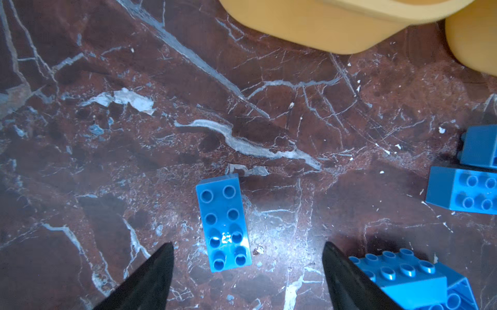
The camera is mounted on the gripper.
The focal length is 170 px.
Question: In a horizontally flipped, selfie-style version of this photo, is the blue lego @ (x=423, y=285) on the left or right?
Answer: Left.

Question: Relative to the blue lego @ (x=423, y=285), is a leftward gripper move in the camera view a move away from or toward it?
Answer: Away from.

